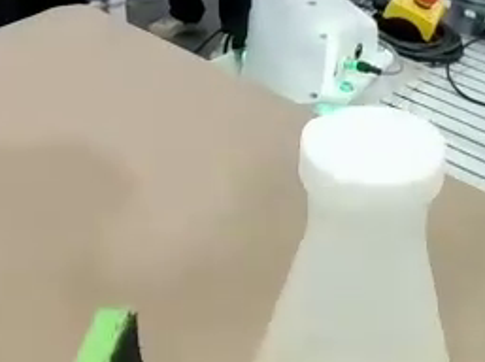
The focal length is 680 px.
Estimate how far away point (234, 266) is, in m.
0.423
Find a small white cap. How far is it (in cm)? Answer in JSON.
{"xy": [361, 151], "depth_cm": 22.8}
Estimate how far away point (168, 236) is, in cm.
44.3
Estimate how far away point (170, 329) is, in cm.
37.4
